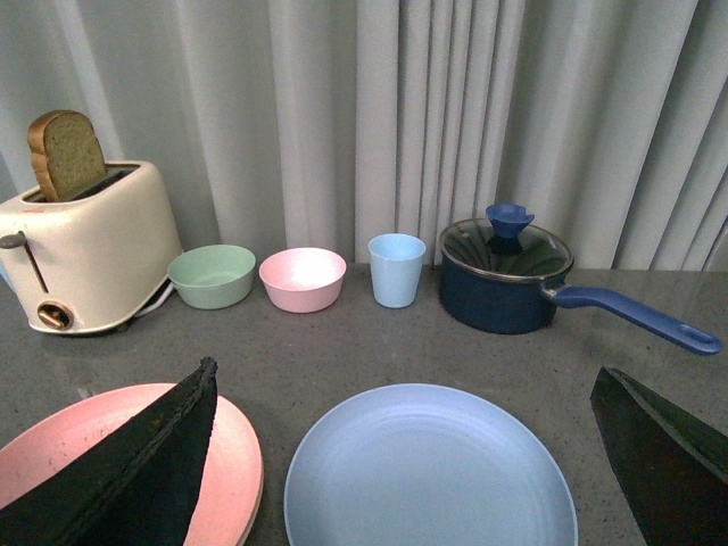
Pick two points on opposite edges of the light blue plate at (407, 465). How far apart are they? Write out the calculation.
True size ≈ 21.7 cm
Edge pixels: (291, 465), (555, 465)
Apparent size = 555 − 291 = 264 px
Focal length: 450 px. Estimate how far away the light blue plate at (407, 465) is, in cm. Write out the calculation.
Distance from the camera = focal length × true size / apparent size = 450 × 21.7 / 264 = 37.0 cm
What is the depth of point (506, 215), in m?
0.562
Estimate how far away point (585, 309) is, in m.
0.610
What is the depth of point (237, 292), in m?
0.610
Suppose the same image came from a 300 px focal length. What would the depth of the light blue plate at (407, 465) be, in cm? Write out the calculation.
Distance from the camera = focal length × true size / apparent size = 300 × 21.7 / 264 = 24.7 cm
